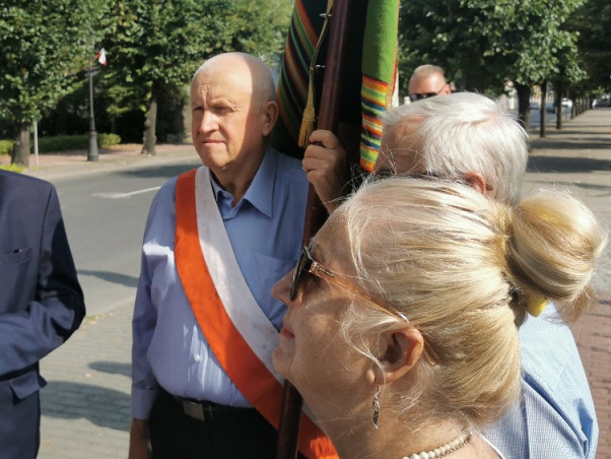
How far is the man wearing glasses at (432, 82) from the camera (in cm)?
537.1
